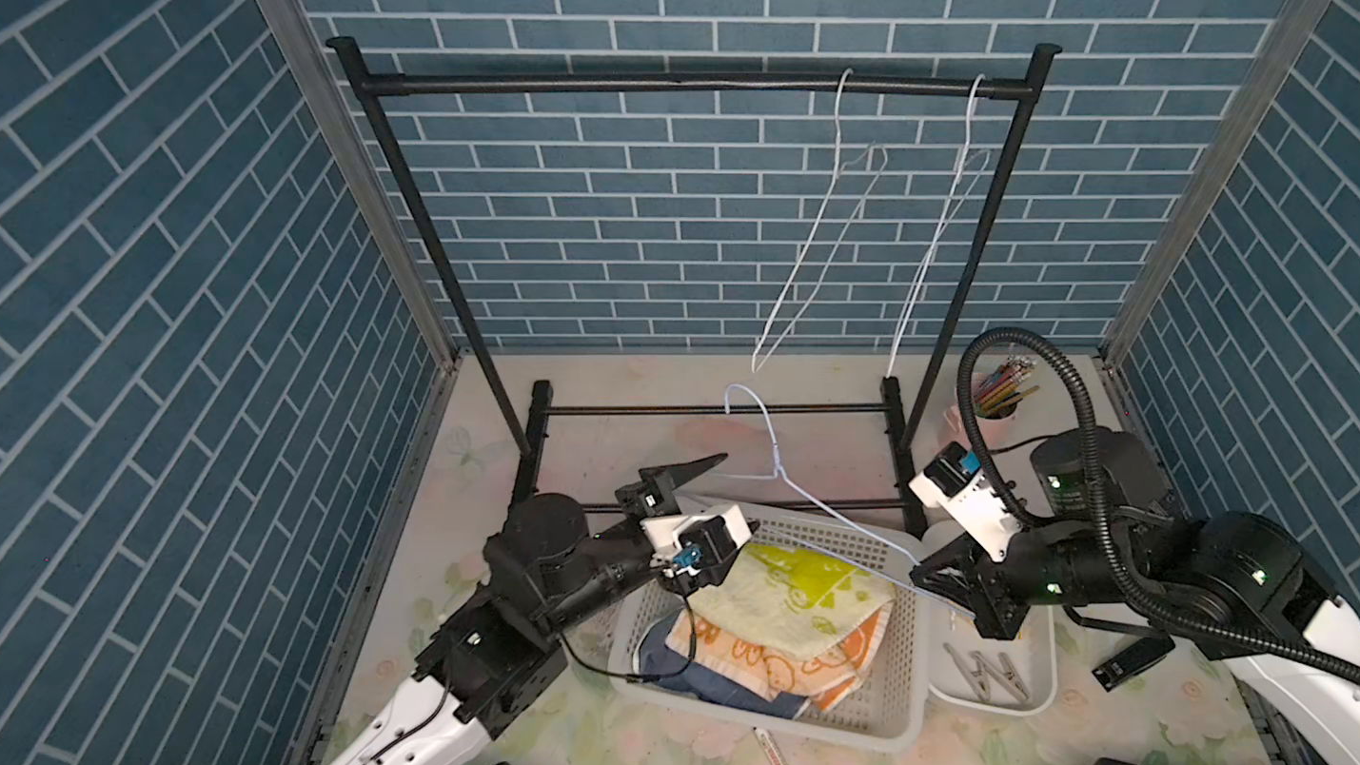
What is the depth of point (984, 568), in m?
0.533
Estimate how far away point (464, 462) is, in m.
1.086
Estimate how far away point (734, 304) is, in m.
1.190
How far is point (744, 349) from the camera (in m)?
1.280
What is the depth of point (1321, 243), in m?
0.820
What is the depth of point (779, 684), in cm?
81.9
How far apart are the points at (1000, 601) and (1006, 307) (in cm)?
77.3
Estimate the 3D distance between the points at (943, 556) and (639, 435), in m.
0.640
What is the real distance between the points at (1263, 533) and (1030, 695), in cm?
50.3
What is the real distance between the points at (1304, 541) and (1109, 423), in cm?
35.5
